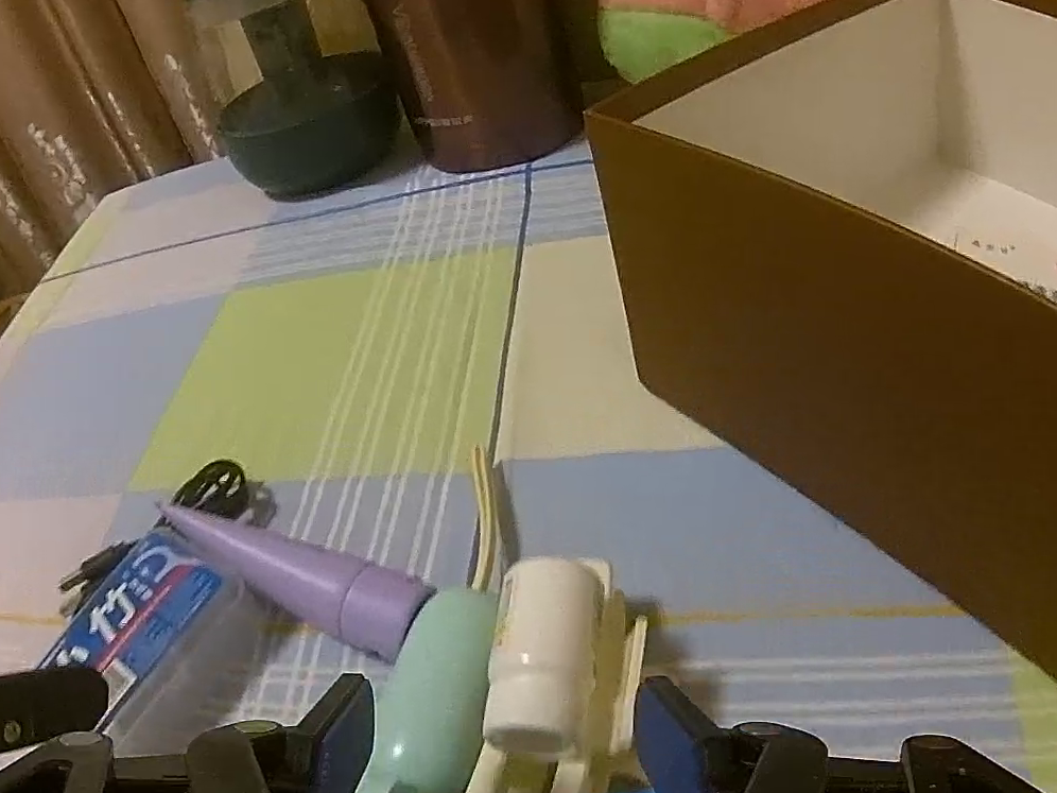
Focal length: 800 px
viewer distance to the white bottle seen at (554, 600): 20 centimetres.
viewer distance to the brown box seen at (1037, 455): 15 centimetres.
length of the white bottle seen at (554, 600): 5 centimetres.
